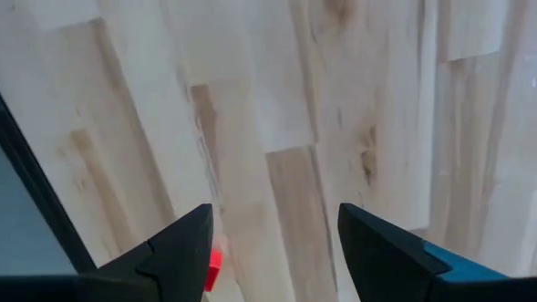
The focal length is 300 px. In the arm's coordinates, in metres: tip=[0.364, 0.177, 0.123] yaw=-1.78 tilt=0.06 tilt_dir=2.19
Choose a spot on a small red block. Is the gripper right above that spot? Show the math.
Small red block: at (218, 255)
Spot straight below the gripper: (272, 123)
Gap right in the image ~ -0.047 m
Gap up in the image ~ -0.122 m
Image right, in the arm's axes = (cos(yaw), sin(yaw)) = (cos(-1.78), sin(-1.78)) = (-0.208, -0.978)
Image up, in the arm's axes = (-sin(yaw), cos(yaw)) = (0.978, -0.208)
Move = gap right * image right + gap up * image up = -0.047 * (-0.208, -0.978) + (-0.122) * (0.978, -0.208) = (-0.110, 0.071) m
Target = tip + move = (0.364, 0.177) + (-0.110, 0.071) = (0.254, 0.248) m
Length of the move = sqrt((-0.110)**2 + 0.071**2) = 0.131 m
Lined up (within 0.02 m)? 0.131 >= 0.02, so no
